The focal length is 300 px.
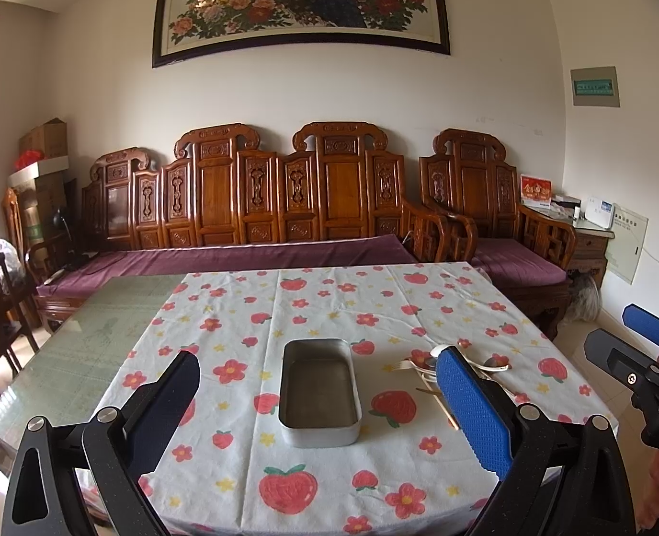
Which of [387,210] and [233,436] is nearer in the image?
[233,436]

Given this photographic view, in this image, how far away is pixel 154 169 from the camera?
1494 millimetres

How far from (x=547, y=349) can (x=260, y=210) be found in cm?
143.9

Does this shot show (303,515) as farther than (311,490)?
No

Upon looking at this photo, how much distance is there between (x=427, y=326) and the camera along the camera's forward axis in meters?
0.666

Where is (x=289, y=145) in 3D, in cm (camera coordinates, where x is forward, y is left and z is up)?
(153.5, 21.9, 68.3)

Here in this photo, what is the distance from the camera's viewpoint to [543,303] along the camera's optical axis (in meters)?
1.159

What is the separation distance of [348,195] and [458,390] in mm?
1533

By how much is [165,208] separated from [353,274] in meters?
1.243

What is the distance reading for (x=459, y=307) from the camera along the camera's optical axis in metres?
0.740

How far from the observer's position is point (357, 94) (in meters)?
1.440

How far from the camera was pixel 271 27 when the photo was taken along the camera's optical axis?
123.0cm

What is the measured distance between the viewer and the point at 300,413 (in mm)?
446

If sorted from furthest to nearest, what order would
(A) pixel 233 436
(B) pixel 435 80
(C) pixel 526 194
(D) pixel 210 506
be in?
1. (C) pixel 526 194
2. (B) pixel 435 80
3. (A) pixel 233 436
4. (D) pixel 210 506

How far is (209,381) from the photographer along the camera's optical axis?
0.501m

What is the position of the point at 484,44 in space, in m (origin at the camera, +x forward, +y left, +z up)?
(1.292, -1.019, 1.438)

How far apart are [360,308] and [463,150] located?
1335mm
